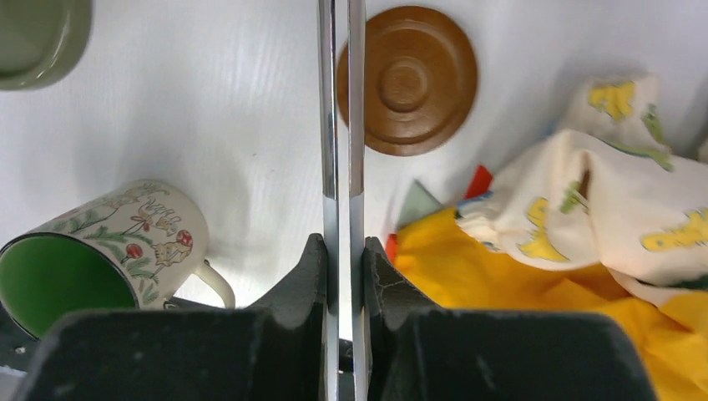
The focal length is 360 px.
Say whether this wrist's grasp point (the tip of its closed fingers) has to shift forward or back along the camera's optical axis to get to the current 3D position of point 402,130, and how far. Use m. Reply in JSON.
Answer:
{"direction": "forward", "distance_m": 0.137}

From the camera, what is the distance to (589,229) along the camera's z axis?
0.251 metres

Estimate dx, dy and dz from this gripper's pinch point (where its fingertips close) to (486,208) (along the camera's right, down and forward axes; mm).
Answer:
(97, -12, 107)

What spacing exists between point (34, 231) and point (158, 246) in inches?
2.83

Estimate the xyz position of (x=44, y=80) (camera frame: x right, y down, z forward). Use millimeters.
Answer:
(-254, -100, 296)

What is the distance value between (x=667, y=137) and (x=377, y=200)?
235 mm

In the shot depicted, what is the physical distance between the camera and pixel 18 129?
1.045 ft

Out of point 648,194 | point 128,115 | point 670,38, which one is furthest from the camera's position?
point 128,115

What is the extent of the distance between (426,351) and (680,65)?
0.346 m

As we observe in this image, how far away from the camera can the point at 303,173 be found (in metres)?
0.314

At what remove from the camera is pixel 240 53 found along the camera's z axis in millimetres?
283

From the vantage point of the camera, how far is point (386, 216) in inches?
12.72

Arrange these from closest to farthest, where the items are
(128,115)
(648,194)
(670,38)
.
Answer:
(648,194) < (670,38) < (128,115)

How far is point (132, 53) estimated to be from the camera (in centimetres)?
28.9

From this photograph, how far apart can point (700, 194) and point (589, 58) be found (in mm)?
120

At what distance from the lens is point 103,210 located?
0.857ft

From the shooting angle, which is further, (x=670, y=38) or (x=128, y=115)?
(x=128, y=115)

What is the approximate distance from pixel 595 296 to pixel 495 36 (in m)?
0.216

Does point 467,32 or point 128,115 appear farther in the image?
point 128,115

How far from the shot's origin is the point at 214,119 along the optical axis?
303 millimetres

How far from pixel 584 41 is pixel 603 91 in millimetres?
50

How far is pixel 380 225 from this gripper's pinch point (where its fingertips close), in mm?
179

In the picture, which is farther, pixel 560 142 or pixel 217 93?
pixel 217 93

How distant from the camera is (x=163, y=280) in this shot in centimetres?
26.7

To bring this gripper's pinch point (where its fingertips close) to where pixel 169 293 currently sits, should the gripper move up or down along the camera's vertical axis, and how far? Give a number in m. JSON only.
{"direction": "down", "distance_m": 0.055}

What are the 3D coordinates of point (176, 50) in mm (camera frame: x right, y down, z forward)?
(-140, -120, 285)

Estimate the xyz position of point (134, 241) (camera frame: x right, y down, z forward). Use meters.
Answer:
(-0.154, 0.028, 0.253)
